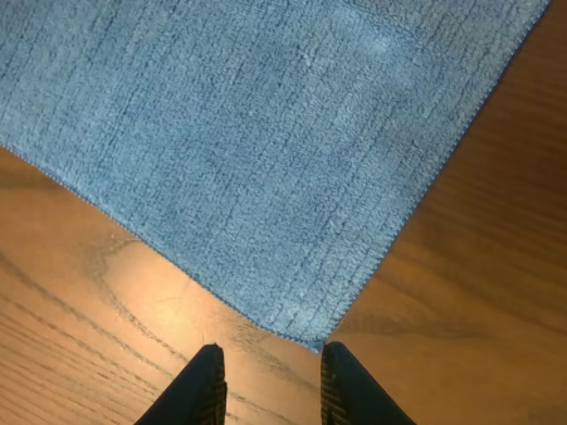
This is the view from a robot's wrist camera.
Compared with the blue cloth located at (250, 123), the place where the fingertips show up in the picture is lower.
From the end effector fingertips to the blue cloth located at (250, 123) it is 0.135m.
